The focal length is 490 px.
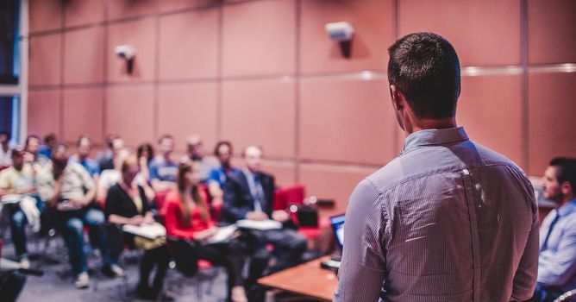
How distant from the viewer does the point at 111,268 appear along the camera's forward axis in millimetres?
5582

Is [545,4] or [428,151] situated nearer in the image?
[428,151]

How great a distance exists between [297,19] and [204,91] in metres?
1.90

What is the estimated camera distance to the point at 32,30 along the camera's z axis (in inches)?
407

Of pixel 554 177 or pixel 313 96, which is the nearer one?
pixel 554 177

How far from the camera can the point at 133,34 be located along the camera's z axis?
847 centimetres

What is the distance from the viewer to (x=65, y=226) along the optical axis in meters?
5.46

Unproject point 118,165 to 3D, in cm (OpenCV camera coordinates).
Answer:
(-223, 19, 646)

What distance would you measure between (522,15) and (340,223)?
119 inches

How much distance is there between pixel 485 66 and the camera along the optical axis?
5043mm

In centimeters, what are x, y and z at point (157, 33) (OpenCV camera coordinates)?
(-215, -194, 810)

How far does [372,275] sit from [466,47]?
179 inches

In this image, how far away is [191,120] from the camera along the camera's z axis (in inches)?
301

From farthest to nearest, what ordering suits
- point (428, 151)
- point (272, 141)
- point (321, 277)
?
point (272, 141) > point (321, 277) > point (428, 151)

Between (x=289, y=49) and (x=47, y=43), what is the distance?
6.08 m

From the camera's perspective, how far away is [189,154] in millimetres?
7250

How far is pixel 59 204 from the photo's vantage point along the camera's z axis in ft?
18.3

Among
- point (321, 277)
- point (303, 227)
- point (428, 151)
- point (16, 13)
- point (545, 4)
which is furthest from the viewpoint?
point (16, 13)

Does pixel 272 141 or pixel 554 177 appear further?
pixel 272 141

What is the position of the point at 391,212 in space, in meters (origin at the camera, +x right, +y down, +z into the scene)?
(0.23, 0.14, 1.12)

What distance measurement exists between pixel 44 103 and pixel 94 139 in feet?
6.01

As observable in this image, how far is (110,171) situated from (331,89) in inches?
118

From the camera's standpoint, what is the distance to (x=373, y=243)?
1.13 meters
